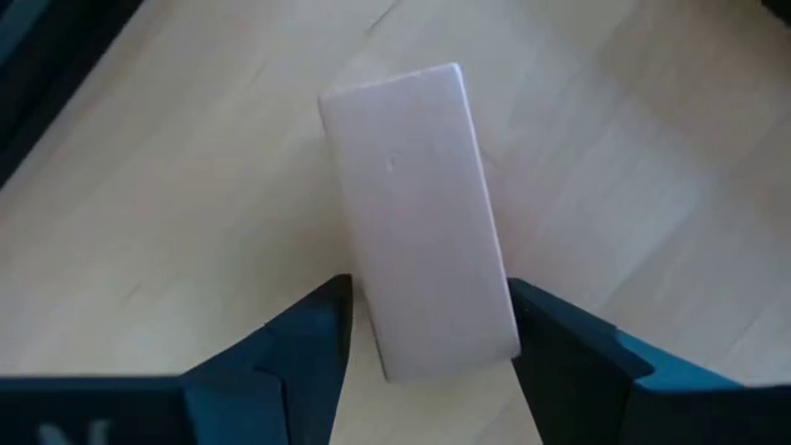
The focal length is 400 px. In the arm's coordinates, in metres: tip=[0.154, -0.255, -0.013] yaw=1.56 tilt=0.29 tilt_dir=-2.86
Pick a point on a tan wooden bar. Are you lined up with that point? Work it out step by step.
Tan wooden bar: pixel (420, 223)
Where the gripper would land: (433, 291)
Error right in the image ~ -0.003 m
Error up in the image ~ 0.021 m
Image right, in the arm's axes = (cos(yaw), sin(yaw)) = (cos(1.56), sin(1.56)) = (0.011, 1.000)
Image up, in the arm's axes = (-sin(yaw), cos(yaw)) = (-1.000, 0.011)
Move = error right * image right + error up * image up = -0.003 * (0.011, 1.000) + 0.021 * (-1.000, 0.011) = (-0.021, -0.003) m
New position = tip + move = (0.154, -0.255) + (-0.021, -0.003) = (0.133, -0.258) m
Distance to move = sqrt((-0.021)**2 + (-0.003)**2) = 0.021 m
Lined up (within 0.02 m)? 0.021 >= 0.02, so no
